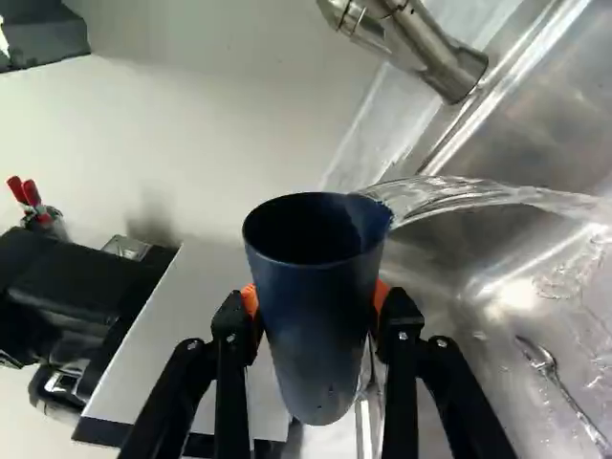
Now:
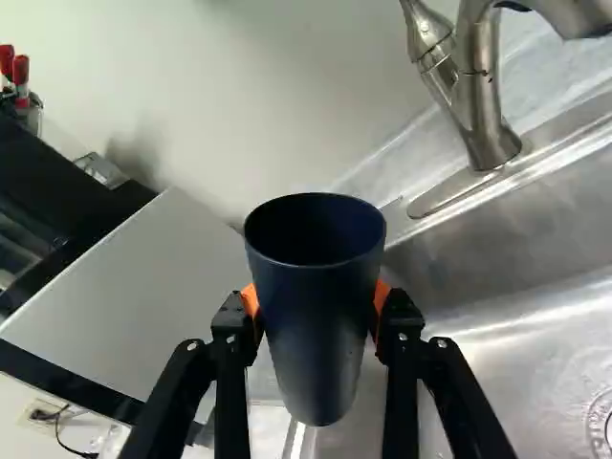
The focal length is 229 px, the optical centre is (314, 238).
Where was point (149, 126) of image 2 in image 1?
[150, 195]
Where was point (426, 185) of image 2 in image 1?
[412, 140]
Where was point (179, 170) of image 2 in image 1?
[189, 222]
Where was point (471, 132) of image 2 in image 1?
[427, 70]
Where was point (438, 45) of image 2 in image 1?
[351, 3]
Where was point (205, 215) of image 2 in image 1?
[223, 253]
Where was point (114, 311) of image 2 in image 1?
hidden
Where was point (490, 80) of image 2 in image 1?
[412, 11]
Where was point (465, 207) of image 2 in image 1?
[454, 147]
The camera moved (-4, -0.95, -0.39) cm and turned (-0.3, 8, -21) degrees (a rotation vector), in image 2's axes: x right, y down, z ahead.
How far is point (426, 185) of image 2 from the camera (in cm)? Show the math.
In image 1: (412, 140)
Lens distortion: small
With the camera's turn undone = (412, 140) rotated by (0.3, -8, 21) degrees = (403, 178)
Shift in x = 403 - 426 = -23 px
Pixels from centre = 403 - 314 = 89 px
Depth = (focal length × move right - pixels from centre × move ahead) / shift = (229 × (-4) - 89 × (-0.39)) / (-23) = (-916 - (-34.71)) / (-23) = -881.29 / (-23) = 38.3 cm
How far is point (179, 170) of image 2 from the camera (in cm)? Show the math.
In image 1: (189, 222)
Lens distortion: small
With the camera's turn undone = (189, 222) rotated by (0.3, -8, 21) degrees = (161, 165)
Shift in x = 161 - 179 = -18 px
Pixels from centre = 161 - 314 = -153 px
Depth = (focal length × move right - pixels from centre × move ahead) / shift = (229 × (-4) - (-153) × (-0.39)) / (-18) = (-916 - 59.67) / (-18) = -975.67 / (-18) = 54.2 cm
